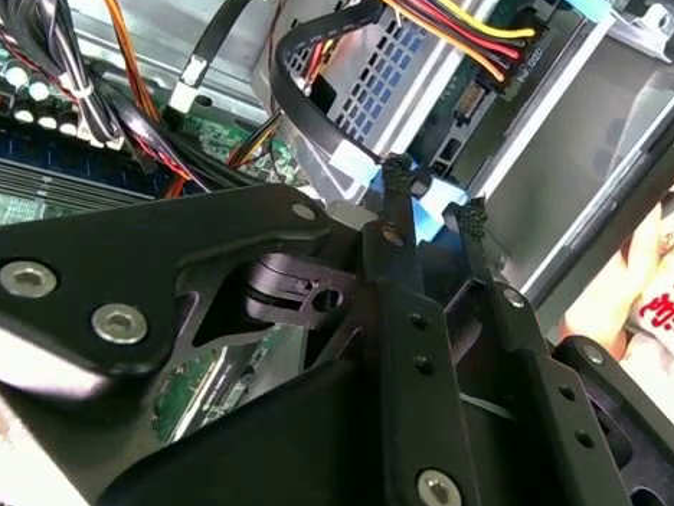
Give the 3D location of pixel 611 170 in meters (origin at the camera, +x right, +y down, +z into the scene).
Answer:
(0.103, -0.031, 0.208)

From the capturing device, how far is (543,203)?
253 millimetres

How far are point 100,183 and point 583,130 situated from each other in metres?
0.22

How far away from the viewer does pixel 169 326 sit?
0.07 meters

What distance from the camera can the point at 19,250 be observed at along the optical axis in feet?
0.24

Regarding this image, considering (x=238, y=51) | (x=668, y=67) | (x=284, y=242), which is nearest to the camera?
(x=284, y=242)

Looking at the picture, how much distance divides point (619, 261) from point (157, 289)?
0.45 m

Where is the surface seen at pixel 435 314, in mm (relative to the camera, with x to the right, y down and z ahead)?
(17, 10, 95)

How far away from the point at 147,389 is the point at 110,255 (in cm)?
2.0

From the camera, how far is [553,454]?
0.08 meters

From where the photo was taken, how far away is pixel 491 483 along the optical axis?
7.7 centimetres

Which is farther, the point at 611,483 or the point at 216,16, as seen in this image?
the point at 216,16

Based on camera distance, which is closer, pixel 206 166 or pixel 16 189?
pixel 206 166

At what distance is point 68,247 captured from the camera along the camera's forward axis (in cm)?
7.8

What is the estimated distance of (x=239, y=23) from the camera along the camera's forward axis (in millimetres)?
288

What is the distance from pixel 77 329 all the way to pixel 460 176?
0.15 metres

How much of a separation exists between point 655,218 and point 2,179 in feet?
1.35

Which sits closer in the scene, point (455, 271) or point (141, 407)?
point (141, 407)

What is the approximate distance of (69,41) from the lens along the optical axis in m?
0.19

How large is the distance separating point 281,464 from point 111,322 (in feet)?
0.09

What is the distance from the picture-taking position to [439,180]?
0.623 feet

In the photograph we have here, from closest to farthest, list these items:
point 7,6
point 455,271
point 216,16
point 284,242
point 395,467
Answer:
point 395,467
point 284,242
point 455,271
point 7,6
point 216,16

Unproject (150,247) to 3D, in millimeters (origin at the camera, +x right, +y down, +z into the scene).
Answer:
(-27, -1, 84)
